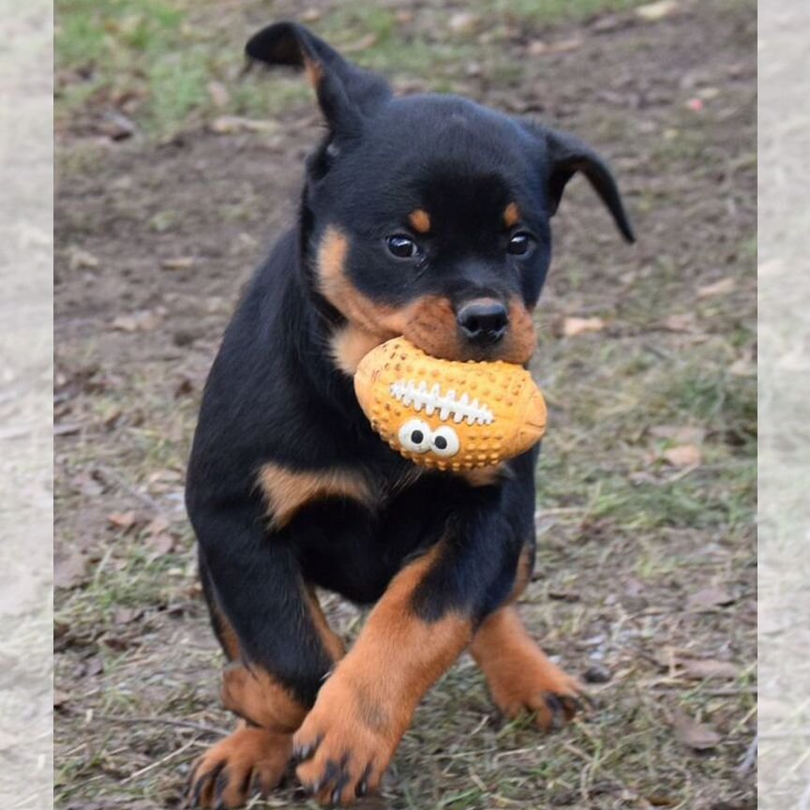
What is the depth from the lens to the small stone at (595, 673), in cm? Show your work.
Edge pixels: (582, 673), (611, 676)
True span across the line of sight ≈ 6.4 cm
Span in the image = sqrt((611 - 582)^2 + (676 - 673)^2) = 29 px
Focal length ≈ 1690 px
Distance from the camera = focal length * true span / span in the image = 1690 * 6.4 / 29 = 373.0 cm
